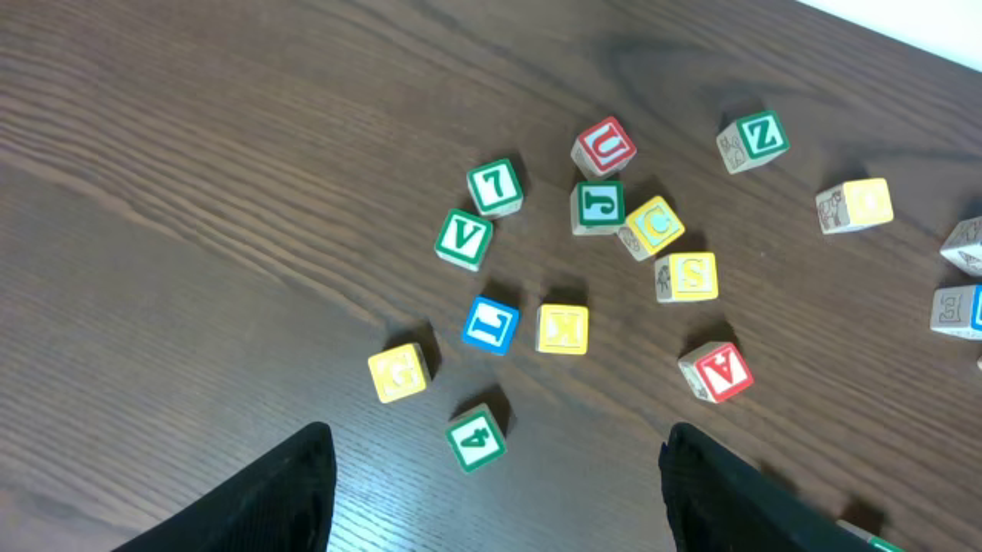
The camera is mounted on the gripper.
The camera sees the pale-yellow-topped cube at (401, 374) at a depth of 31cm.
From where the picture was taken, the pale yellow cube at (686, 282) is about 32cm away.
The lateral correction needed for the pale yellow cube at (686, 282) is to the right.
Relative to the end effector, the pale-yellow-topped cube at (401, 374) falls on the left.
